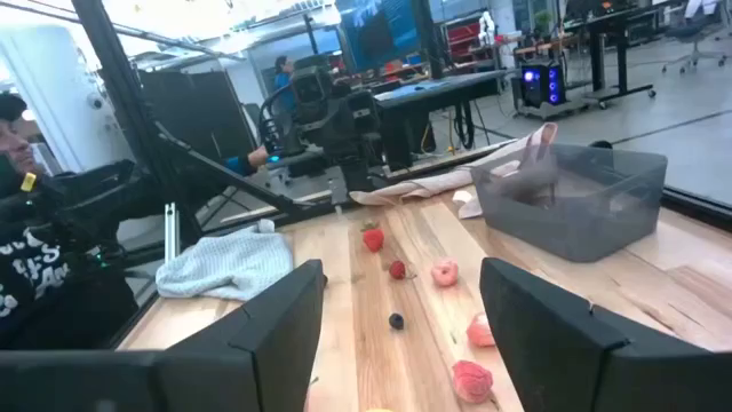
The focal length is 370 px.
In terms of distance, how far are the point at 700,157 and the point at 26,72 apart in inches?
214.74

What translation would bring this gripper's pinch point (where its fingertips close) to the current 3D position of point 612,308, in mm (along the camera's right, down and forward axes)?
(206, 69, 217)

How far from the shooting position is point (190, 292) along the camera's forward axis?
554 mm

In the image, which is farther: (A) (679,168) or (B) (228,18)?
(B) (228,18)

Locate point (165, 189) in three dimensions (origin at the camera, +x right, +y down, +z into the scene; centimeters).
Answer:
(-39.2, -3.8, 71.7)

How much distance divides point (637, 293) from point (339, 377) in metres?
0.281

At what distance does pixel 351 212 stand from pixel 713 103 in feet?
14.202

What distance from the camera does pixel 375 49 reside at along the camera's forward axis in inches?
48.37

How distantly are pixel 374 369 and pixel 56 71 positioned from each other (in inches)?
179.30

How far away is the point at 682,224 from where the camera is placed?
0.413 m

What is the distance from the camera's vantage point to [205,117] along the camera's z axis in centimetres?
449.6

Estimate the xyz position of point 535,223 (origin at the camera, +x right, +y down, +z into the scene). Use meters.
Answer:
(0.197, 0.017, 0.434)

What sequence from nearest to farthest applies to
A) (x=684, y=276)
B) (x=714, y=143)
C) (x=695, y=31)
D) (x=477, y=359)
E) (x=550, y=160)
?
(x=477, y=359) < (x=684, y=276) < (x=550, y=160) < (x=714, y=143) < (x=695, y=31)

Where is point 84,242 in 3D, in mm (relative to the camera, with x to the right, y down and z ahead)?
(-591, 68, 767)

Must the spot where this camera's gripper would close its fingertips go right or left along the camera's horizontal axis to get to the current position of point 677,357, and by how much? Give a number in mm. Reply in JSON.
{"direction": "right", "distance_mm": 28}

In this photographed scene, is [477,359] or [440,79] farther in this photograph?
[440,79]

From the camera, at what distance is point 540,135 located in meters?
0.643

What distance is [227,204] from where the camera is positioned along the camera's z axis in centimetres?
91.7

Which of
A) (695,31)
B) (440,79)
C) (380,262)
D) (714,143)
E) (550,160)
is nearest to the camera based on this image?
(380,262)

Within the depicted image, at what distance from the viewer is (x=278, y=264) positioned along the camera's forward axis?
0.568m

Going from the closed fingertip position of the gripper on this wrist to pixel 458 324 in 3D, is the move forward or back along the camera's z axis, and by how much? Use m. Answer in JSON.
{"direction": "forward", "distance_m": 0.250}

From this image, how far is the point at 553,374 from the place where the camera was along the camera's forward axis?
0.071 metres

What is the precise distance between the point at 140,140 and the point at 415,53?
2.374ft

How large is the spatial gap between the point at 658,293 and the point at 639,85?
5305 millimetres

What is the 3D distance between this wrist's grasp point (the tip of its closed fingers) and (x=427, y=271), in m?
0.363

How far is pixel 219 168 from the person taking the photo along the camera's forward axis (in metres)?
0.719

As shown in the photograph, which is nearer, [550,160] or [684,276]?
[684,276]
